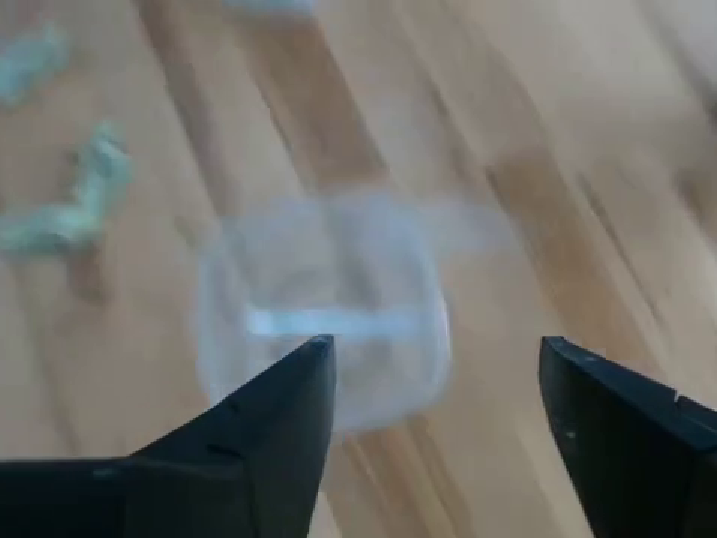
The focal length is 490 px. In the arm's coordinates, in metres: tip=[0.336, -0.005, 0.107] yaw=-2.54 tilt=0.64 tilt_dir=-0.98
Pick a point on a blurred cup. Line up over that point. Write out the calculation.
Blurred cup: at (323, 324)
Going straight down, the gripper lands at: (416, 383)
Error right in the picture ≈ -0.044 m
Error up in the picture ≈ 0.026 m
Picture right, in the arm's axes = (cos(yaw), sin(yaw)) = (cos(-2.54), sin(-2.54)) = (-0.824, -0.566)
Picture up, in the arm's axes = (-sin(yaw), cos(yaw)) = (0.566, -0.824)
Move = error right × picture right + error up × picture up = -0.044 × (-0.824, -0.566) + 0.026 × (0.566, -0.824) = (0.051, 0.003) m
New position = tip + move = (0.336, -0.005) + (0.051, 0.003) = (0.387, -0.002) m
Length of the move = √(0.051² + 0.003²) = 0.051 m
Already lined up (within 0.02 m)? 0.051 ≥ 0.02, so no
